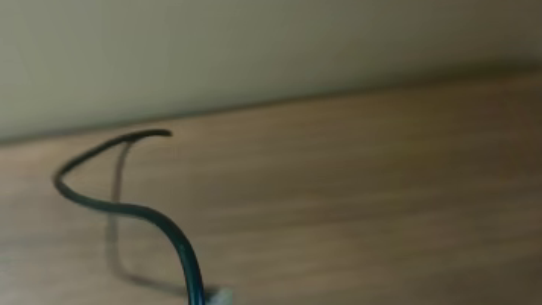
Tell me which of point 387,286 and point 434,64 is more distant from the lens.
point 434,64
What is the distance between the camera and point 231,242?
431 mm
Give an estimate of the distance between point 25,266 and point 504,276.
419 mm
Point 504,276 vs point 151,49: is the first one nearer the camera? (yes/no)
no
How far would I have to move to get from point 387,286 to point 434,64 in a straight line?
250 mm
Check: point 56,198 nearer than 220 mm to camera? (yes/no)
no
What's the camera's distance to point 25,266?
385 mm
